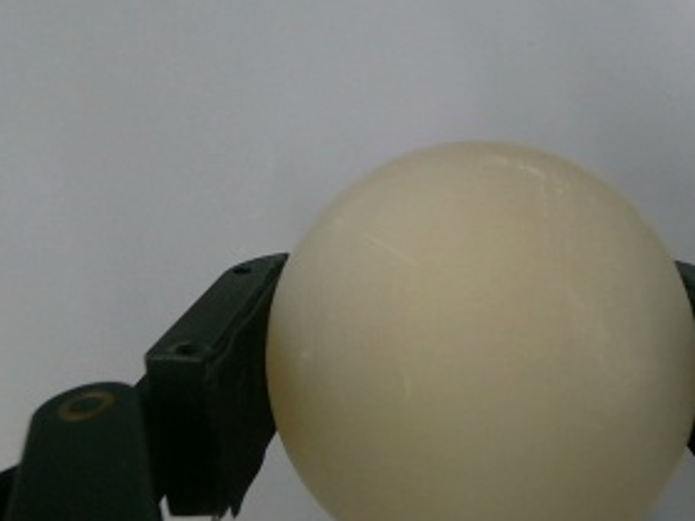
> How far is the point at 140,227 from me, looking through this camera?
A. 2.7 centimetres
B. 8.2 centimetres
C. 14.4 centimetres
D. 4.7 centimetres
C
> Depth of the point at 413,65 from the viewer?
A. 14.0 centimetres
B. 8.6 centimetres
A
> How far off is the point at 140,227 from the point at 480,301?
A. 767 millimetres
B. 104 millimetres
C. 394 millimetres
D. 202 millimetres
B
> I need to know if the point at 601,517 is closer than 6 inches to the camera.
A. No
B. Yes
B
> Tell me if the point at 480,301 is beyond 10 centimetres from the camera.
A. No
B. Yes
A
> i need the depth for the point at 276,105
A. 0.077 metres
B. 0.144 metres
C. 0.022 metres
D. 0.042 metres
B
